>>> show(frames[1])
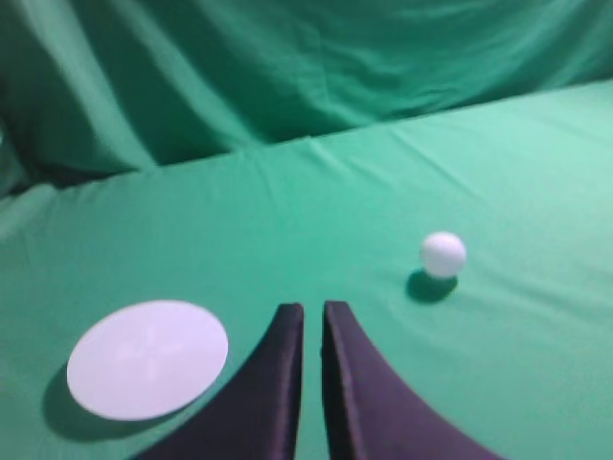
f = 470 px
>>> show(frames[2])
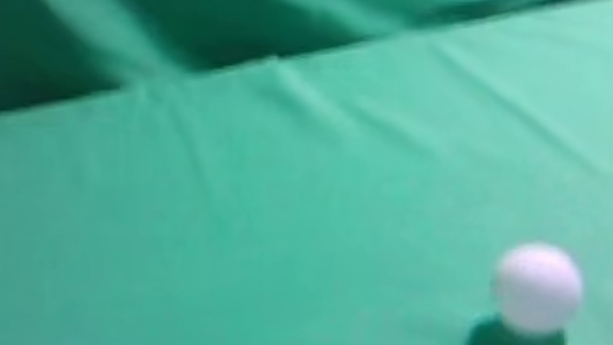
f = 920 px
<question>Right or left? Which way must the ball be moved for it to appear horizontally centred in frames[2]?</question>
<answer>Left</answer>
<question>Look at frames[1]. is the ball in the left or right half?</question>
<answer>Right</answer>
